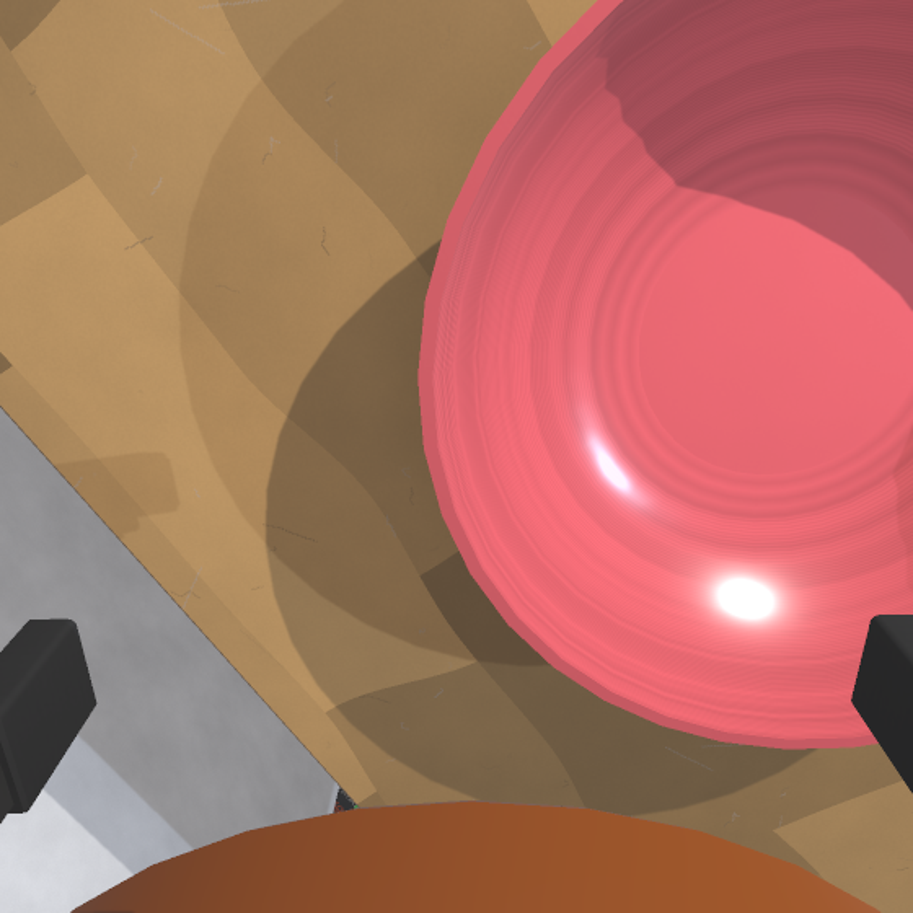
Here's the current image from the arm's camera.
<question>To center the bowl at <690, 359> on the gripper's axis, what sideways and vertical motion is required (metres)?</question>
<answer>0.058 to the right / 0.014 up</answer>
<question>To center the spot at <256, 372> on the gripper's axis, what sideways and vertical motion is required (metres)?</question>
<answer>0.058 to the left / 0.008 up</answer>
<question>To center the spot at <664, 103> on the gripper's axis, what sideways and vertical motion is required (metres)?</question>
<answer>0.042 to the right / 0.074 up</answer>
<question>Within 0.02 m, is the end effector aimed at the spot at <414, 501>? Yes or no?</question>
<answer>No</answer>
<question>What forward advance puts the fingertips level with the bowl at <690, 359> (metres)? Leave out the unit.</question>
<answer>0.104</answer>
